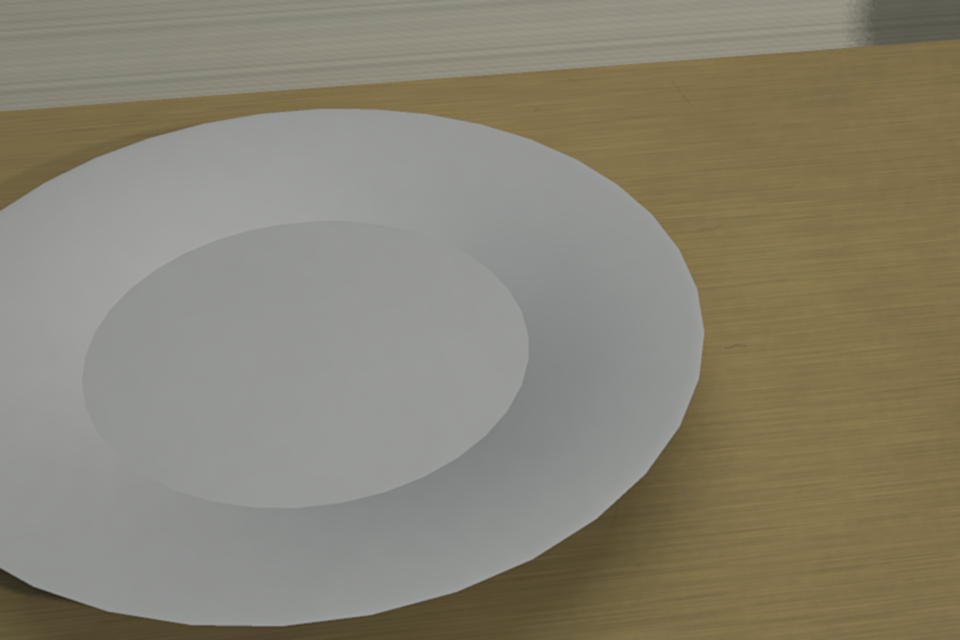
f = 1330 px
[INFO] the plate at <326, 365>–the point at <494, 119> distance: 0.134 m
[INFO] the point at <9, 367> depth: 0.322 m
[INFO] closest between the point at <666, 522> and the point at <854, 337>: the point at <666, 522>
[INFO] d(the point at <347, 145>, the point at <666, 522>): 0.161 m
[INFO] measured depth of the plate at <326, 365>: 0.331 m
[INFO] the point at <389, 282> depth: 0.357 m
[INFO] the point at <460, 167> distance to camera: 0.386 m
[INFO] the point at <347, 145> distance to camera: 0.395 m
